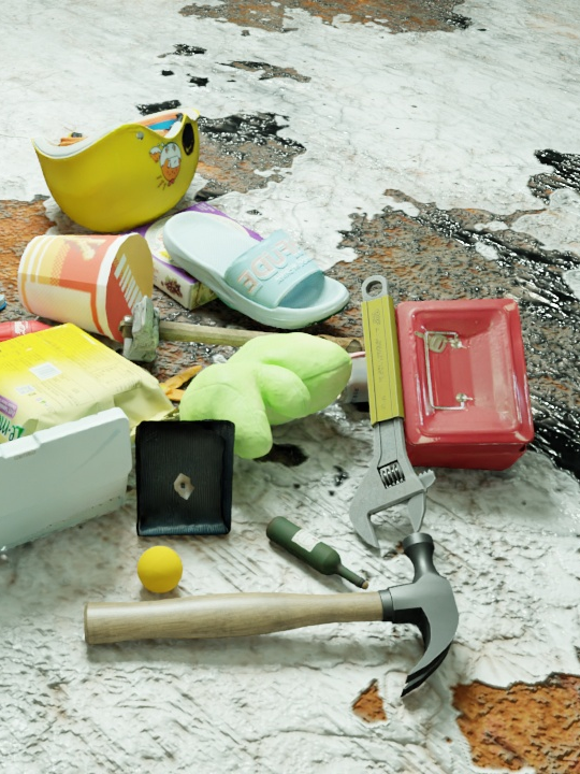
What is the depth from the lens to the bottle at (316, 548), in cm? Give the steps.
Opposite edges: (267, 523), (368, 587)
True span across the view ≈ 10.7 cm
Span in pixels = √((368 − 267)² + (587 − 523)²) = 120 px
Focal length ≈ 990 px
Depth = focal length × true span ÷ span in pixels = 990 × 10.7 ÷ 120 = 88.3 cm
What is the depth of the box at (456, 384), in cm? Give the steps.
Opposite edges: (465, 299), (465, 468)
True span across the view ≈ 16.9 cm
Span in pixels = 468 − 299 = 169 px
Depth = focal length × true span ÷ span in pixels = 990 × 16.9 ÷ 169 = 99.0 cm
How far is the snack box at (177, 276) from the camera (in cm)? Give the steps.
Opposite edges: (131, 230), (215, 297)
True span across the view ≈ 13.7 cm
Span in pixels = √((215 − 131)² + (297 − 230)²) = 107 px
Depth = focal length × true span ÷ span in pixels = 990 × 13.7 ÷ 107 = 126.8 cm
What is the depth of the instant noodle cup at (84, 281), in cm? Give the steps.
Opposite edges: (17, 288), (152, 288)
True span across the view ≈ 15.6 cm
Span in pixels = 152 − 17 = 135 px
Depth = focal length × true span ÷ span in pixels = 990 × 15.6 ÷ 135 = 114.4 cm
